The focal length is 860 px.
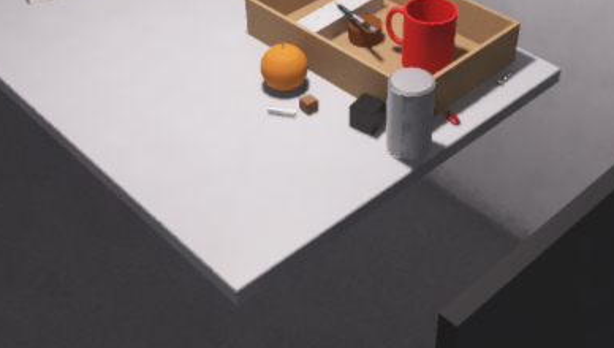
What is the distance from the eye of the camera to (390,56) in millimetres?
1426

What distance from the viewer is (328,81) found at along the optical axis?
1382 mm

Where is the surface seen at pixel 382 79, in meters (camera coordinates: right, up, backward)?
(0.112, 0.140, -1.275)

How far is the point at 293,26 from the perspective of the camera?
4.520 ft

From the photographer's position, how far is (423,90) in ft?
3.791

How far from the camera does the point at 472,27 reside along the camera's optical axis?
4.709ft

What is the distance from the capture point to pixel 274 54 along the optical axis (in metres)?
1.327

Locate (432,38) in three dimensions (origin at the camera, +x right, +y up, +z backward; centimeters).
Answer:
(19.7, 21.1, -132.7)

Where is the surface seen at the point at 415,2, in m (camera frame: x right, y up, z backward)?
(0.175, 0.277, -1.370)

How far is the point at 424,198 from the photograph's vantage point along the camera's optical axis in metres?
2.340

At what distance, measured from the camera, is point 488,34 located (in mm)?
1415

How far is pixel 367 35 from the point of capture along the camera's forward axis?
4.688ft
